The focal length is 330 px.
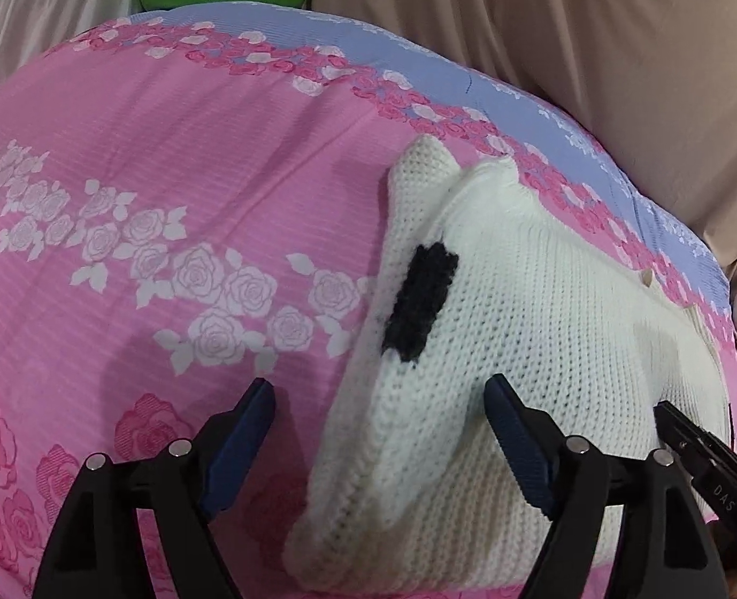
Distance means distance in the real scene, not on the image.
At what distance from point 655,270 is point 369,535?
0.484 meters

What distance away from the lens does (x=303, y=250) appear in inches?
6.55

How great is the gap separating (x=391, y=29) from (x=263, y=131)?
503mm

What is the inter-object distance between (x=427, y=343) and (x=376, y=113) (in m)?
0.229

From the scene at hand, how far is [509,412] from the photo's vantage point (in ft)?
0.306

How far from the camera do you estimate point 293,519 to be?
0.103 metres

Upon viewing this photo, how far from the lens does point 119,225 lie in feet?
0.454

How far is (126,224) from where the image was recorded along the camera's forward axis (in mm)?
141

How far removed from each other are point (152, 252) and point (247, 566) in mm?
146

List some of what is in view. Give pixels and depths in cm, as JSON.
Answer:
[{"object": "pink rose-print bedsheet", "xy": [137, 167], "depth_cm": 16.0}]

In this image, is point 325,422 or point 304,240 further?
point 304,240

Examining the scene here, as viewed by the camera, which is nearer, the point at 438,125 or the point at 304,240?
the point at 304,240

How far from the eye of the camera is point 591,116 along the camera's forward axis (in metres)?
0.459

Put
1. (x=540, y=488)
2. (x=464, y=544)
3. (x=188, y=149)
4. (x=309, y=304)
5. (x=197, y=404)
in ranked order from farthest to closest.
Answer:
(x=188, y=149) → (x=309, y=304) → (x=197, y=404) → (x=464, y=544) → (x=540, y=488)

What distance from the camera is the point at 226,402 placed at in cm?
11.9

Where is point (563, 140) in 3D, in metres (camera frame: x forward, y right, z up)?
(0.402, 0.299, 0.243)

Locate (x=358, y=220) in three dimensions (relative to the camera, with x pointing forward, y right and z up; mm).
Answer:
(187, -6, 46)

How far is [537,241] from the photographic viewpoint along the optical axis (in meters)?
0.179
